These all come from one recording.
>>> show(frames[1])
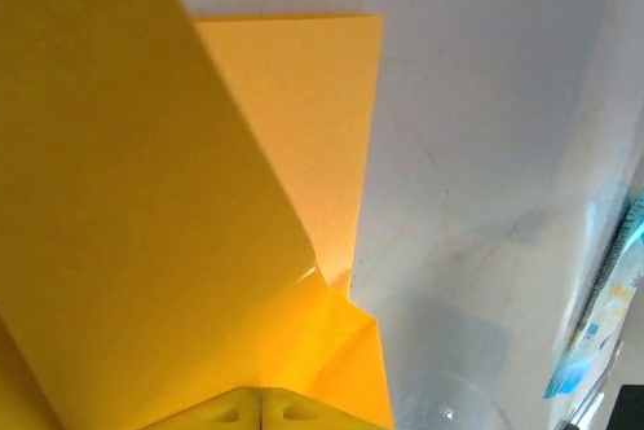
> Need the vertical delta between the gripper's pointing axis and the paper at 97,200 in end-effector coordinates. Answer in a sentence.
I'd say 4.9cm up.
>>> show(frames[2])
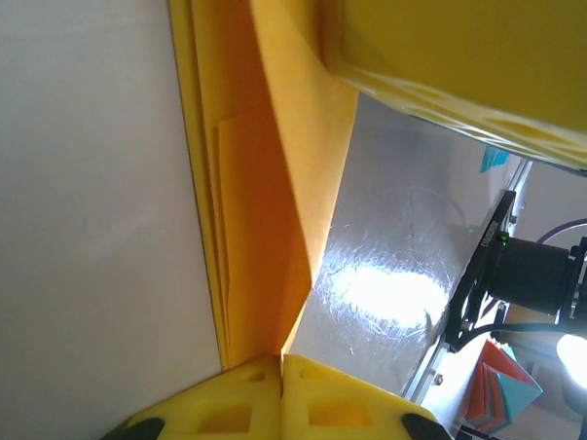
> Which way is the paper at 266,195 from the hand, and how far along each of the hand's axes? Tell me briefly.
0.3cm to the left, 4.9cm up and 0.6cm back.
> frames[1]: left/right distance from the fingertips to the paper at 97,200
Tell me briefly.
Close to 1.9cm to the left.
